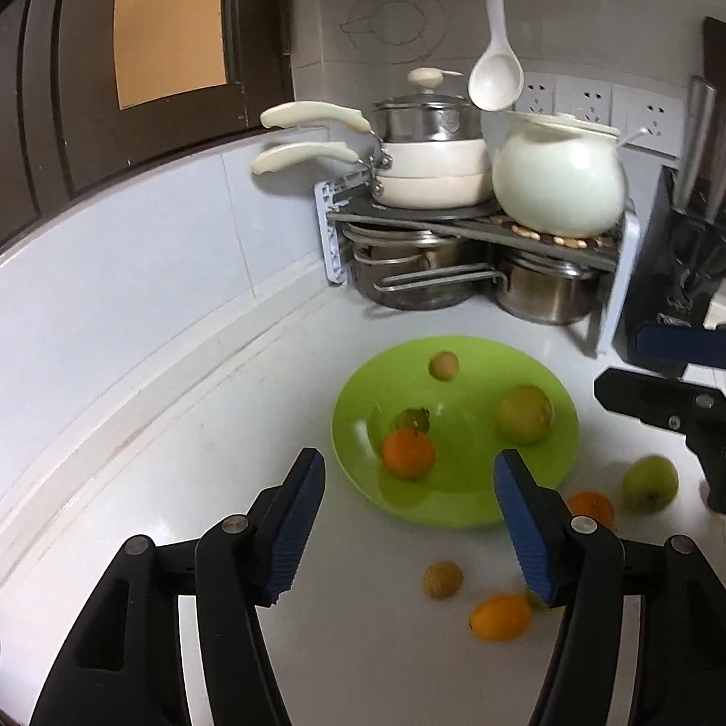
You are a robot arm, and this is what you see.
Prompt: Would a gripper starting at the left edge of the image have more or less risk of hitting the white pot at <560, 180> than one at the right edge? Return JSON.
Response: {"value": "less"}

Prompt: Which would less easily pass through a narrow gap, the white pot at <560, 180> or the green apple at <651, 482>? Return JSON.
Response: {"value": "the white pot"}

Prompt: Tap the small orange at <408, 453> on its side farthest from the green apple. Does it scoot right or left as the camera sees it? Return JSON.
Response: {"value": "right"}

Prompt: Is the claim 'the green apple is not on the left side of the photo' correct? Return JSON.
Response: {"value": "yes"}

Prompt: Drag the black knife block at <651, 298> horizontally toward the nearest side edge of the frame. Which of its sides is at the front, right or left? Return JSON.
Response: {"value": "right"}

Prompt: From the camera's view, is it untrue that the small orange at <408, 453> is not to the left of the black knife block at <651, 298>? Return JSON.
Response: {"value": "yes"}

